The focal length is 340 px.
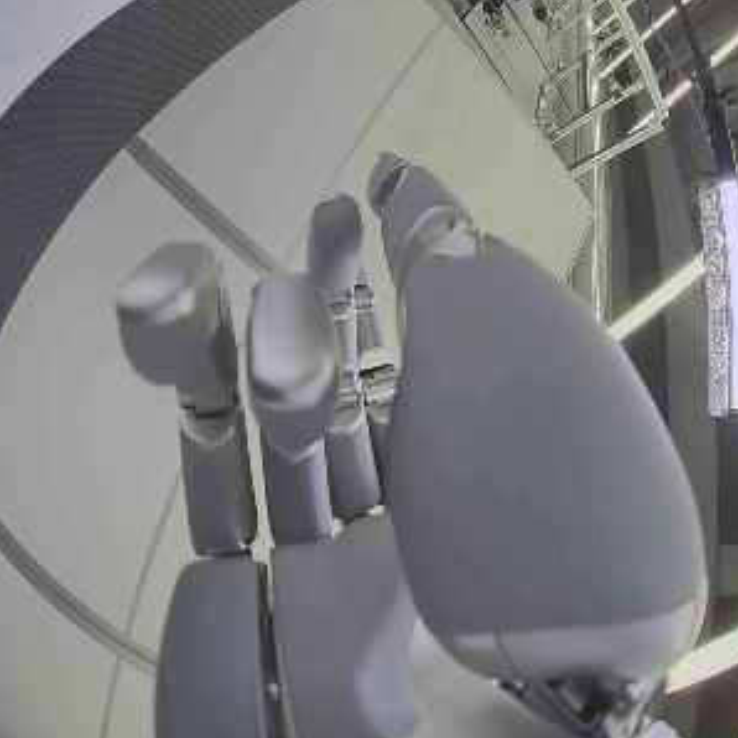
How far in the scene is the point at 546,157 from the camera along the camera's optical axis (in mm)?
1191

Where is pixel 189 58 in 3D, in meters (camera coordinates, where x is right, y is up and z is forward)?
(-0.179, 0.214, 0.235)

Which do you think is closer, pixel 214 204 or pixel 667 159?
pixel 214 204

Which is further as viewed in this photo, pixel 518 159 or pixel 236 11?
pixel 518 159

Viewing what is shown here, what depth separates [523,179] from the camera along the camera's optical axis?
1193mm

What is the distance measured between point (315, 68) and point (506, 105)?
760mm

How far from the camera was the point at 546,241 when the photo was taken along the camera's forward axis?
1.293 meters

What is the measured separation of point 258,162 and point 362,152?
0.338 metres

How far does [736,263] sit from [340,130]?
1093 mm

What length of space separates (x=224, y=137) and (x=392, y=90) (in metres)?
0.567

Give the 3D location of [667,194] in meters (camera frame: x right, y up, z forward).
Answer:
(2.325, 1.058, 1.772)

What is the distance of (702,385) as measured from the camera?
1.476m

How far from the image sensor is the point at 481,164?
3.706 feet

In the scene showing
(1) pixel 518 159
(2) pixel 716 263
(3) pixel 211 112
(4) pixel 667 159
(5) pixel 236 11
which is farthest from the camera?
(4) pixel 667 159

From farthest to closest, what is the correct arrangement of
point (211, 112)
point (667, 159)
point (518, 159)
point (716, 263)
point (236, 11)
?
point (667, 159) → point (518, 159) → point (211, 112) → point (716, 263) → point (236, 11)

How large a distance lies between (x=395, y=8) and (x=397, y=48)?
128mm

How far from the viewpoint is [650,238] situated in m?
1.907

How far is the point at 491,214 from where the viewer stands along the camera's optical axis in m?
1.194

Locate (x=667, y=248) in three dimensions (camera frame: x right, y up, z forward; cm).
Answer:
(221.0, 66.6, 176.4)

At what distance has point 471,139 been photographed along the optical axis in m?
1.093

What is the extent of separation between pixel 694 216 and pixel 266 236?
2.746m

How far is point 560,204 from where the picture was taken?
127.2cm

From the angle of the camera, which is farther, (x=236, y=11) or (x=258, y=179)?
(x=258, y=179)
